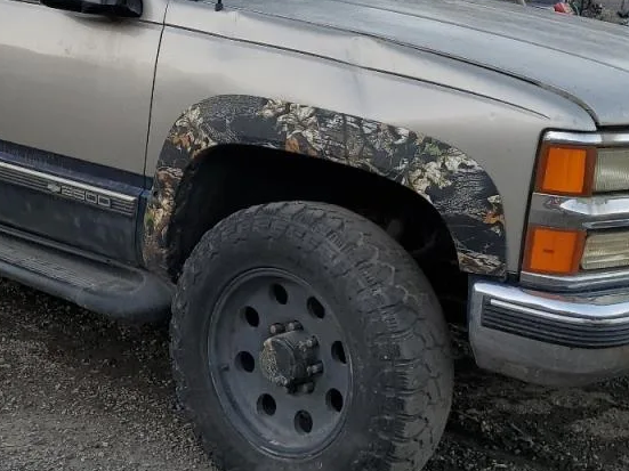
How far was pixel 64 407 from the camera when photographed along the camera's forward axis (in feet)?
12.3

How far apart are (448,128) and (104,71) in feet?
3.89

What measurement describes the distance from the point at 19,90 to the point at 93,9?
497mm

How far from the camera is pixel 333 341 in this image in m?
3.05

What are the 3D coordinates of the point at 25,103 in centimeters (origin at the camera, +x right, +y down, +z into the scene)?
(-96, -44, 360)

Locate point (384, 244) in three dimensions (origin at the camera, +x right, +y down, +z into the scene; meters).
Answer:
(0.18, 0.02, 2.93)

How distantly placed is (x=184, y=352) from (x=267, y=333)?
265 mm

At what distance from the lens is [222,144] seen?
124 inches

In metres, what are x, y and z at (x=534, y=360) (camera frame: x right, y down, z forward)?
(0.53, 0.30, 2.78)

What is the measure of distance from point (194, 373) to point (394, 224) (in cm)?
76

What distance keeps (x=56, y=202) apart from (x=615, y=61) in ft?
5.92

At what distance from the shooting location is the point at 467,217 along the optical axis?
9.17ft

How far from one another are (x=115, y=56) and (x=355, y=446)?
1383 mm

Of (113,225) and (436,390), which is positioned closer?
(436,390)

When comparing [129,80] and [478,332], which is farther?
[129,80]

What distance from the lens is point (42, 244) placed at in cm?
380

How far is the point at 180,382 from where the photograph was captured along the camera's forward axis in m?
3.31

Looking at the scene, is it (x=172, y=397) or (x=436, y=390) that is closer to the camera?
(x=436, y=390)

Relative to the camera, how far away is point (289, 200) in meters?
3.40

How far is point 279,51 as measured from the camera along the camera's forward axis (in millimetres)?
3075

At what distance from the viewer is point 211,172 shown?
3.34 meters
